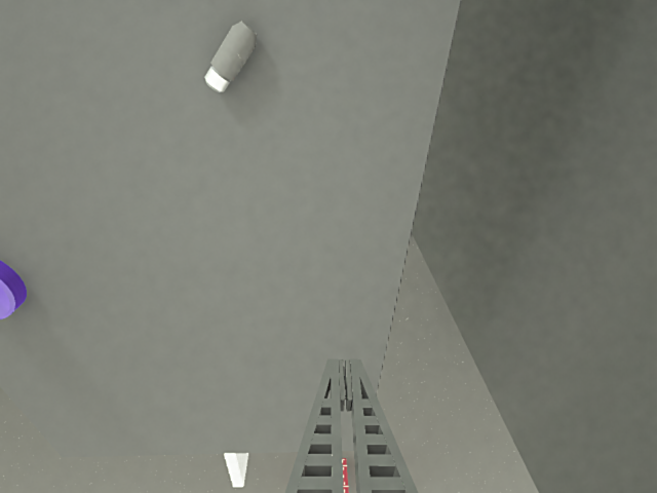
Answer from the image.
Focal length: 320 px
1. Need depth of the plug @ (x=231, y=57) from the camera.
9.2 in.
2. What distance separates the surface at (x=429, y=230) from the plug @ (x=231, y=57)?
38.7 in.
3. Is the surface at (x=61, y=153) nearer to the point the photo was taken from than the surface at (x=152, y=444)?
Yes.
